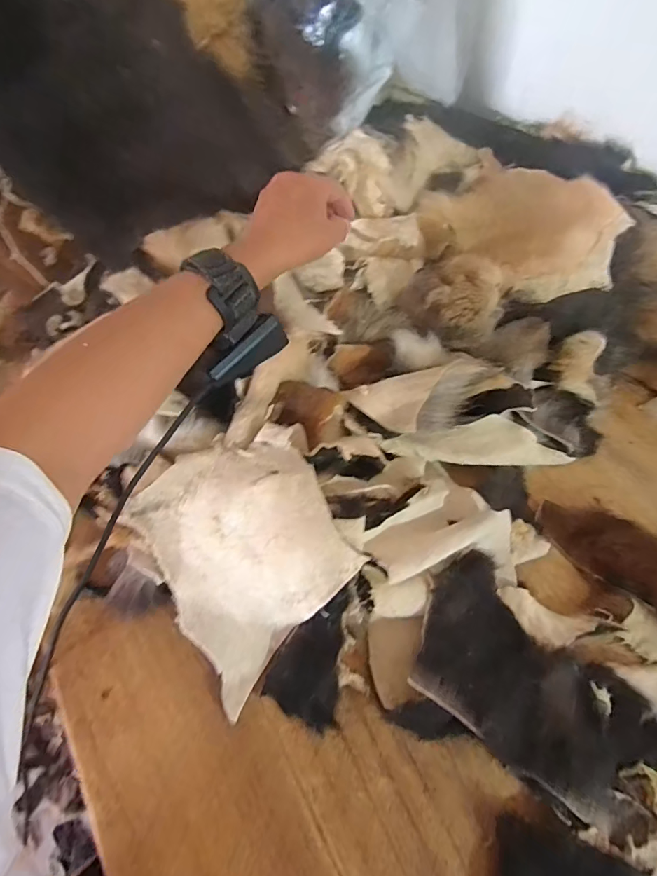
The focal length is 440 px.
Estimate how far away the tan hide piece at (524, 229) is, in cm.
46.0
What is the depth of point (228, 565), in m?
0.332
